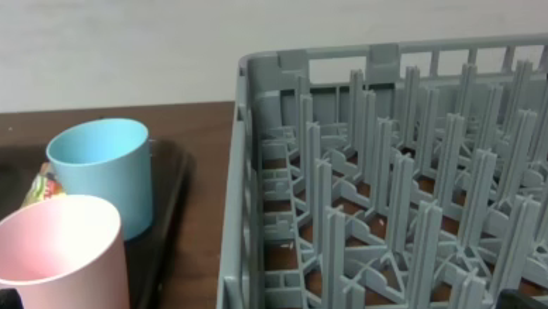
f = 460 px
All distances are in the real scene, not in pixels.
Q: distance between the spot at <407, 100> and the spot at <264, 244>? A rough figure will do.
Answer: About 224 millimetres
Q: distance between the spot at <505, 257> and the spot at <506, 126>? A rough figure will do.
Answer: About 228 millimetres
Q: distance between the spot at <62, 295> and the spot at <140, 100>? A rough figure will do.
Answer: About 429 millimetres
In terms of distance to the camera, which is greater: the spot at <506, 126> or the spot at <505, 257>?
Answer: The spot at <506, 126>
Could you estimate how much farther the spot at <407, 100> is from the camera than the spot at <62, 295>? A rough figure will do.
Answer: About 243 millimetres
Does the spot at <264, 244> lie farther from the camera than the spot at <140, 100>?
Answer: No
